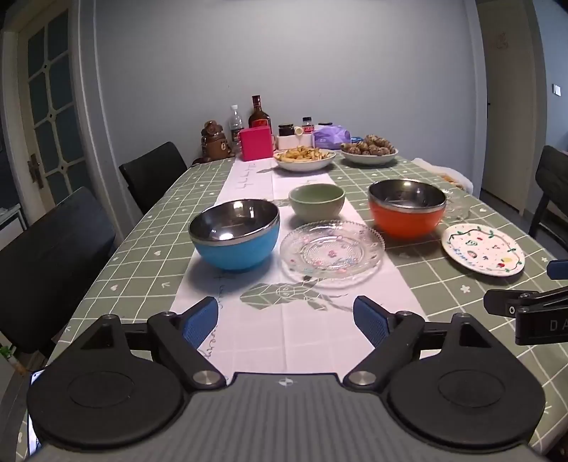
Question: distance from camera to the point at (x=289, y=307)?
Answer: The camera is 29 centimeters from the point at (x=289, y=307).

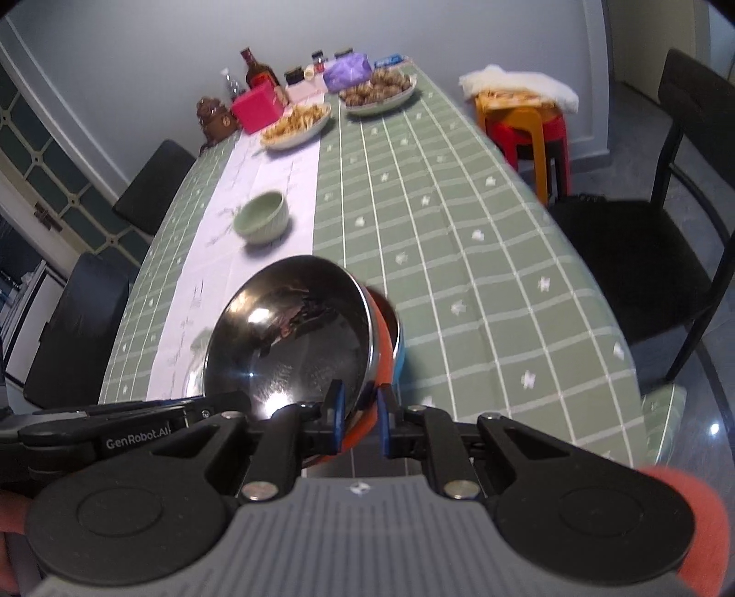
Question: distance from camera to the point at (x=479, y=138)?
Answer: The camera is 50 centimeters from the point at (x=479, y=138).

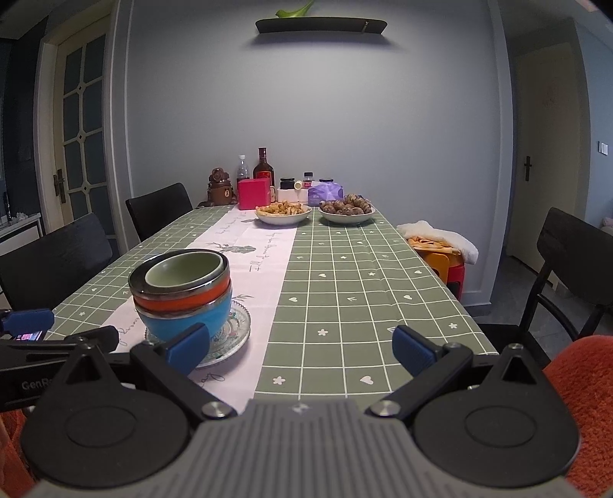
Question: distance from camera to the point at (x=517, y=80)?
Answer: The camera is 160 centimeters from the point at (x=517, y=80).

